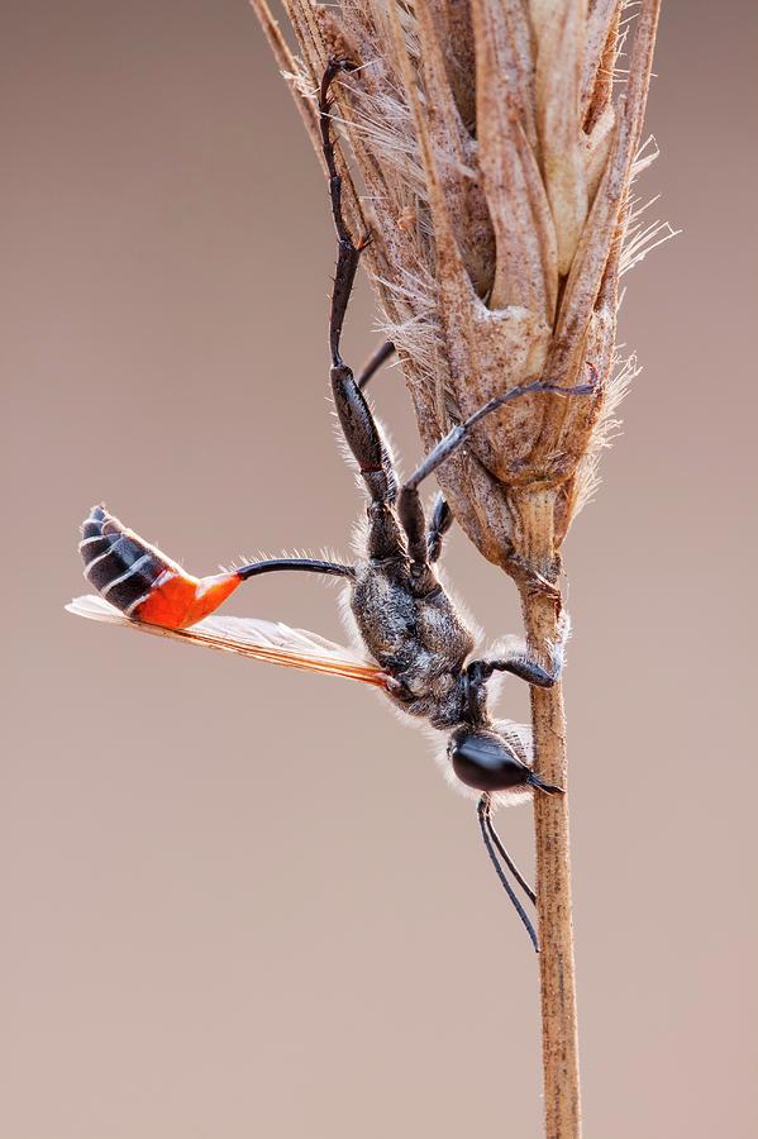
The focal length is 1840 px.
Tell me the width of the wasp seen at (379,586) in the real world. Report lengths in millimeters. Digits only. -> 14
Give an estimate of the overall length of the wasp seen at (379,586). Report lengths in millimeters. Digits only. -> 23
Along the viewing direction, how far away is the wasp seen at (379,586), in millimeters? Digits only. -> 47
